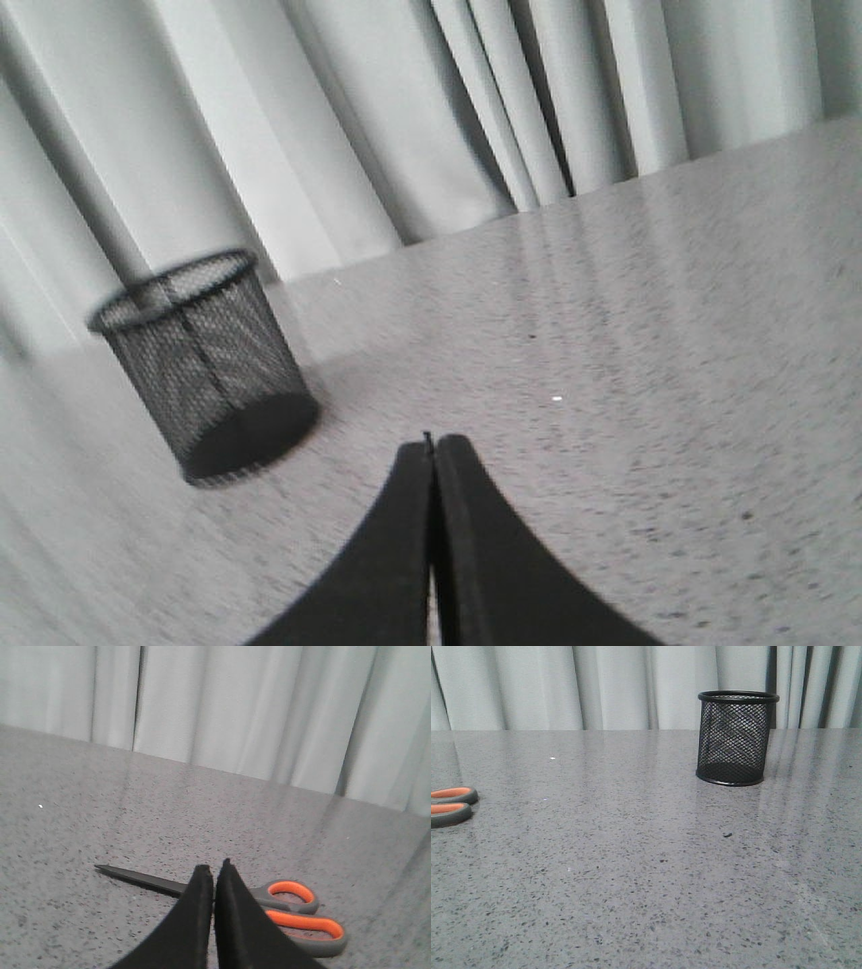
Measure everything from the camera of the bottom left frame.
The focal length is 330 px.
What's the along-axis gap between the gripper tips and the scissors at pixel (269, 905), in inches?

4.7

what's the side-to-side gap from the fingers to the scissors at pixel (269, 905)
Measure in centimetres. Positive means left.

-4.5

